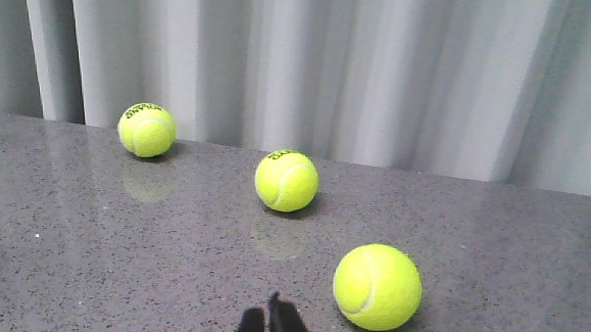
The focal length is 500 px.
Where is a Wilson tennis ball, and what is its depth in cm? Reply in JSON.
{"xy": [145, 127], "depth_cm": 59.9}
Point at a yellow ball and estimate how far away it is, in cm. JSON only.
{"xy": [377, 283], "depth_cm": 36.9}
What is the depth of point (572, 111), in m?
0.61
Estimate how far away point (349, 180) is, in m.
0.63
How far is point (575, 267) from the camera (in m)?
0.50
